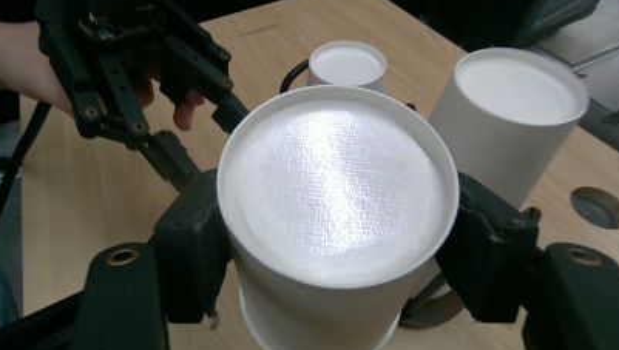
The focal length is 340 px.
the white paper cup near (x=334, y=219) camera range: 7.6 cm
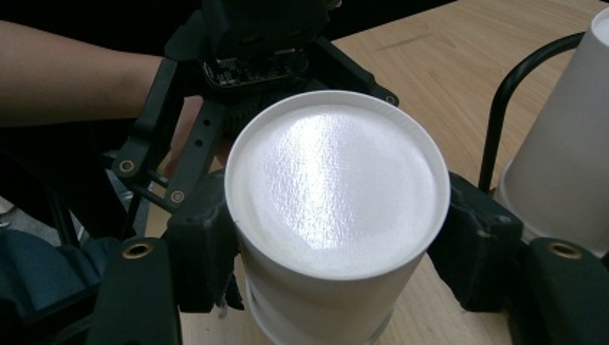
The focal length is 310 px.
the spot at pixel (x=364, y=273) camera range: 6.4 cm
